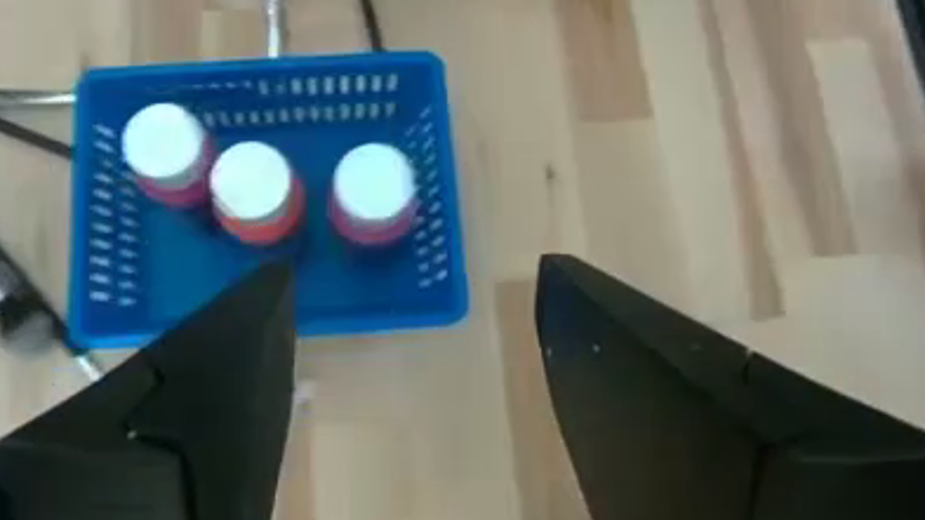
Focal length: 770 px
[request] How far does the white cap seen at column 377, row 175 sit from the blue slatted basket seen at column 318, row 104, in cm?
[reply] Approximately 9.7 cm.
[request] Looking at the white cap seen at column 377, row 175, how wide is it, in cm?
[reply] Approximately 2.8 cm.
